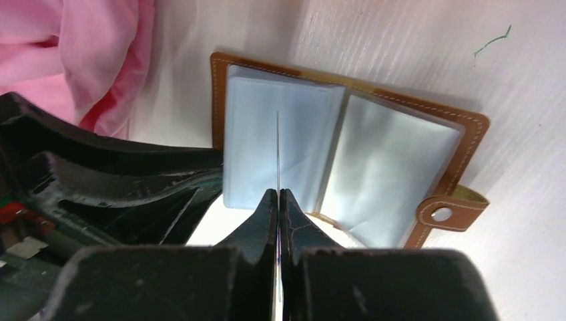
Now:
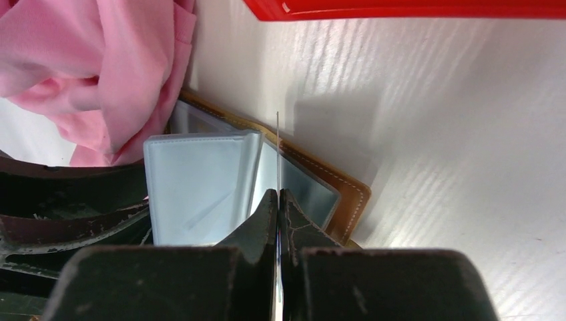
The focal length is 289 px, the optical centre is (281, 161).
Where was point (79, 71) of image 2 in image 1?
[31, 33]
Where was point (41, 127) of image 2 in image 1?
out of view
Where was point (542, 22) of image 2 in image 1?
out of view
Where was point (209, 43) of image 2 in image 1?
[171, 9]
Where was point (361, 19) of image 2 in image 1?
out of view
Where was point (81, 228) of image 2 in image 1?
moved
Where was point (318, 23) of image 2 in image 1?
out of view
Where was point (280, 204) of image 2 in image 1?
on the gripper
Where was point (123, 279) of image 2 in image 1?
on the gripper
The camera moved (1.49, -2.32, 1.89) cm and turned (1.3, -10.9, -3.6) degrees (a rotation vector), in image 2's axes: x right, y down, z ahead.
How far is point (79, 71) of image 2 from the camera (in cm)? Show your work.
In image 1: (31, 33)
Lens distortion: small
With the camera's turn undone = (31, 33) rotated by (-1.3, 10.9, 3.6) degrees = (123, 44)
Parallax in x = 123 - 79 = 44 px
Pixels from centre = 123 - 281 = -158 px
Depth = (focal length · move right - pixels from centre · move ahead) / parallax = (289 · 1.49 - (-158) · 1.89) / 44 = (430.61 - (-298.62)) / 44 = 729.23 / 44 = 16.6 cm
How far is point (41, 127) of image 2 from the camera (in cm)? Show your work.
In image 1: out of view, so can't triangulate
Depth by eye ≈ 34.2 cm
